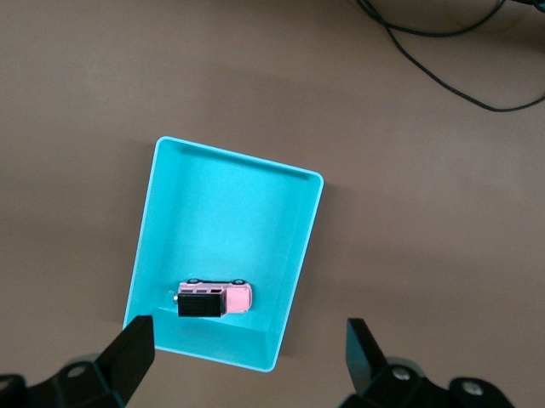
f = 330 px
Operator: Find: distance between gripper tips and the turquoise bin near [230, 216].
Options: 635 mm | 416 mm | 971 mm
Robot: 416 mm
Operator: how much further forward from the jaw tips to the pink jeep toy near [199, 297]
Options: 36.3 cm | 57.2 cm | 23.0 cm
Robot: 36.3 cm
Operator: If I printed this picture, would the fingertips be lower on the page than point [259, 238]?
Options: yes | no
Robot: yes
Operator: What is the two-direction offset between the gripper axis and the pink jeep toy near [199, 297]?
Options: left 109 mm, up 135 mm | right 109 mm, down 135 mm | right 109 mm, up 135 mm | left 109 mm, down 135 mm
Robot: left 109 mm, down 135 mm
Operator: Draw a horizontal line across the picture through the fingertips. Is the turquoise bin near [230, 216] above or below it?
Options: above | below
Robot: above
